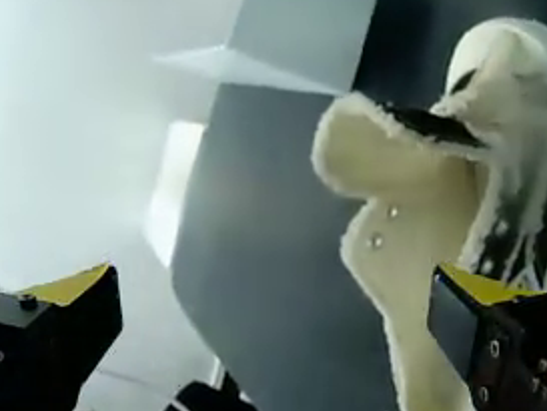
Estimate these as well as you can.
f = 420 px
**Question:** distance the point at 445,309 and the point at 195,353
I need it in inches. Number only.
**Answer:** 75.8

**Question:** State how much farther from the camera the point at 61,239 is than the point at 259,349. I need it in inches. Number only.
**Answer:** 40.2

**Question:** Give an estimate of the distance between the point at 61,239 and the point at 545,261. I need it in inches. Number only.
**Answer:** 64.2

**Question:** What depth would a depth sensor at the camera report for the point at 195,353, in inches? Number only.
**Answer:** 73.5

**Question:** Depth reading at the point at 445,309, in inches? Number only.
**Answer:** 4.1

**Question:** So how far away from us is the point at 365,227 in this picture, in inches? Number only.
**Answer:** 8.8

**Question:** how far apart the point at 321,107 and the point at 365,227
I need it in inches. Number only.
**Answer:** 10.2

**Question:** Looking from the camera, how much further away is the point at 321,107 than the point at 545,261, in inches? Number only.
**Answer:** 10.6

